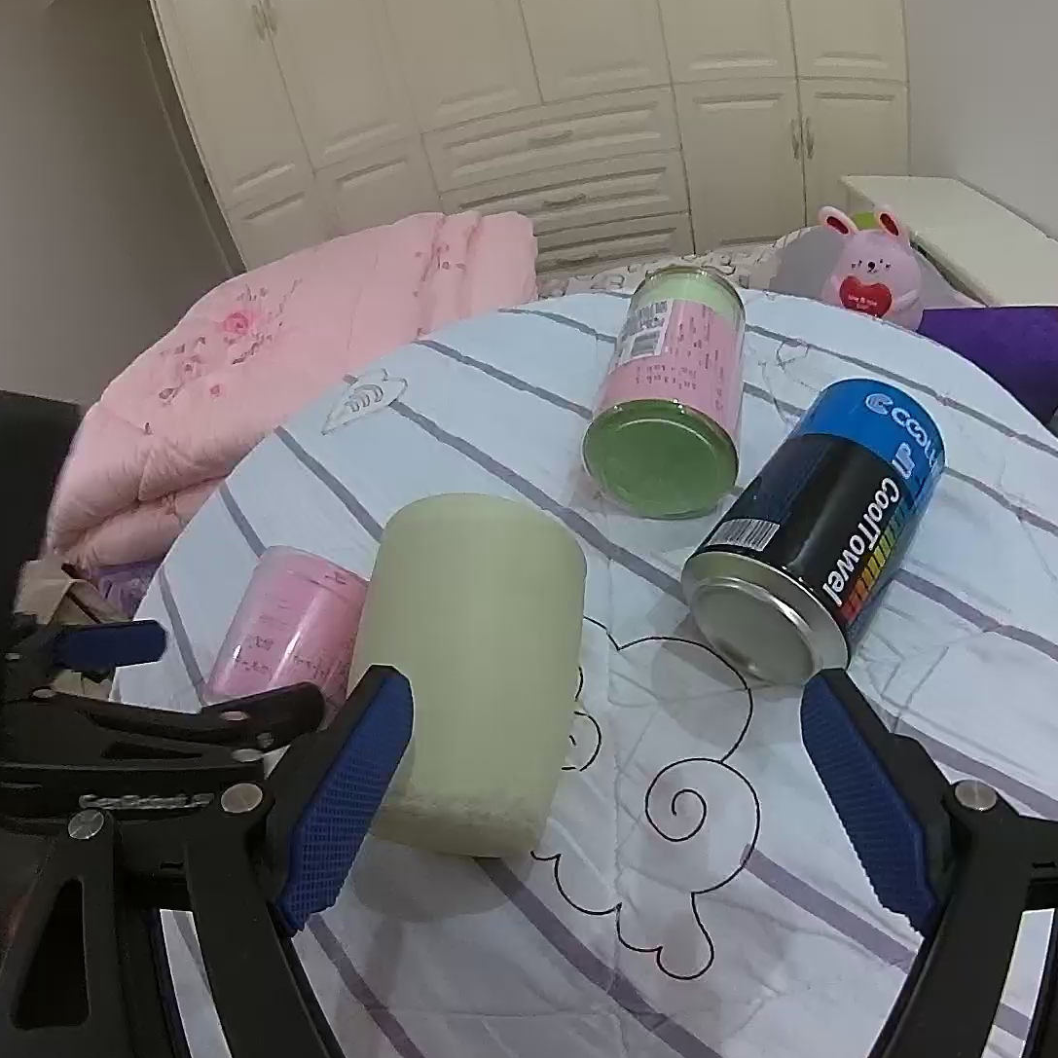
Operator: I'd like the distance from the camera to the blue-black can. Use millimetres.
Robot: 176 mm.
Operator: Who's closer to the camera, the pink cup at column 288, row 622 or the pink-green canister?
Robot: The pink cup.
Operator: I'd like the distance from the camera to the green cup at column 468, row 671. Use millimetres.
Robot: 162 mm.
Operator: Tell me if the pink-green canister would slide into a 85 mm opening without touching the sides.
Robot: Yes.
Operator: The pink-green canister at column 673, row 398 to the pink cup at column 288, row 622, how far (millimetres)?
Robot: 171 mm.
